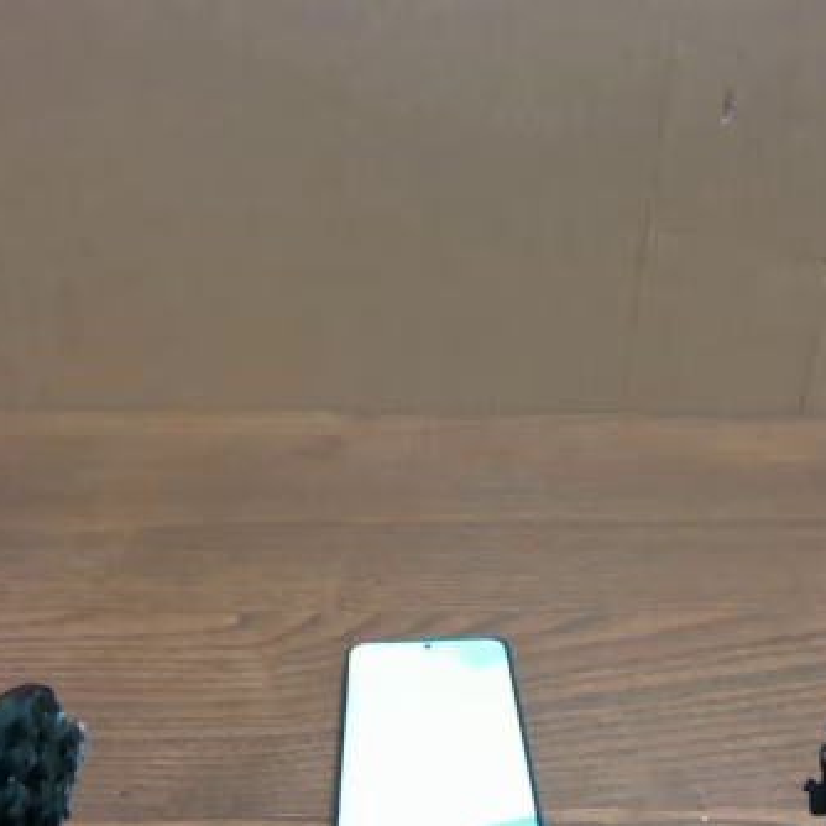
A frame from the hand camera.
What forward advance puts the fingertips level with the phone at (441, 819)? Looks like 131 mm.
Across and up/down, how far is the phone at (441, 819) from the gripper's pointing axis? You'd move 7 mm to the left and 177 mm down.
